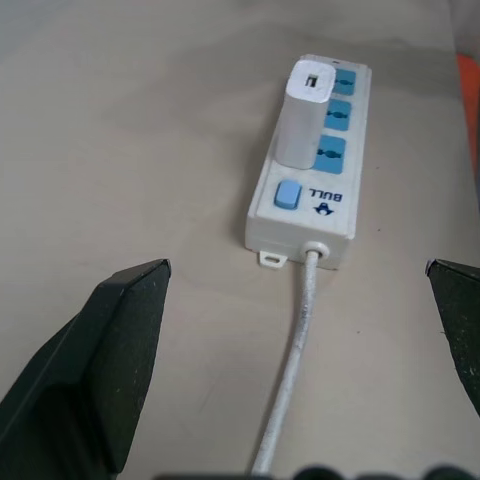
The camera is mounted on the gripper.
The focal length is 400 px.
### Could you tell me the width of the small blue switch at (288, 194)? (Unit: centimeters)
1.3 cm

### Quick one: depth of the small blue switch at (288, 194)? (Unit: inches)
8.2 in

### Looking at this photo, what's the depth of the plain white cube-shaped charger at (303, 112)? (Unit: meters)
0.196 m

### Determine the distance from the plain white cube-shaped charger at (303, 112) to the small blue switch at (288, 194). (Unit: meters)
0.042 m

